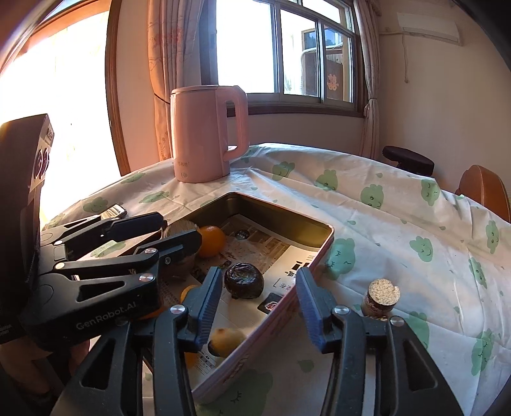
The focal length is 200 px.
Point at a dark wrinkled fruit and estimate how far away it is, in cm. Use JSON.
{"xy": [244, 281], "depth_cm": 16.5}
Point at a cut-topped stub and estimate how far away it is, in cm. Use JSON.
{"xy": [381, 295], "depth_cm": 13.5}
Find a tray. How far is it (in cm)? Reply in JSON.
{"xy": [281, 314], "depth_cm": 12.6}
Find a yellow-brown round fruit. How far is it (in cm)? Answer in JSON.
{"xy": [225, 340], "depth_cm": 13.0}
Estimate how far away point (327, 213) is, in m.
0.279
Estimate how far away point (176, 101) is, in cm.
33.0
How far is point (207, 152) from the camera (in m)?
0.390
